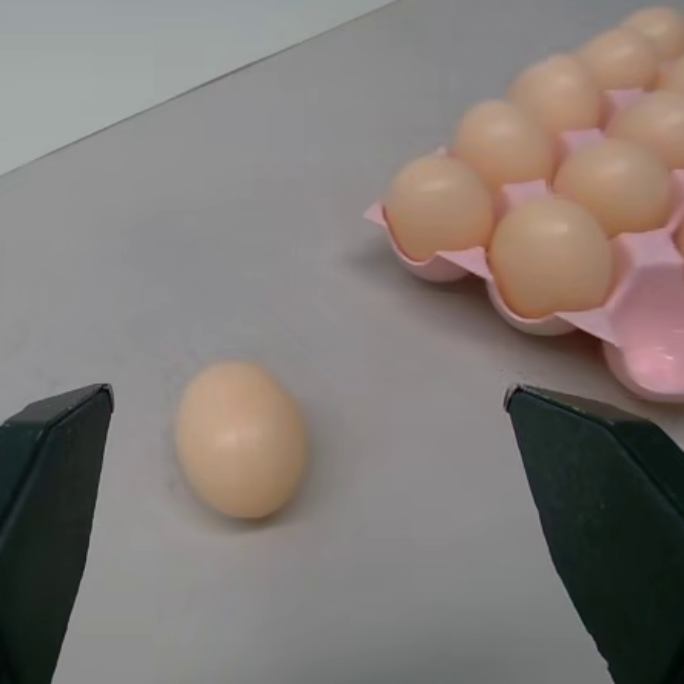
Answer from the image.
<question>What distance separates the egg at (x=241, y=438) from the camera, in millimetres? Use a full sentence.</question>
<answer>Along the camera's viewing axis, the egg at (x=241, y=438) is 162 millimetres out.</answer>
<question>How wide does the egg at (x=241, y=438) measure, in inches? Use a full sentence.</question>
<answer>In reality, the egg at (x=241, y=438) is 1.5 inches wide.</answer>
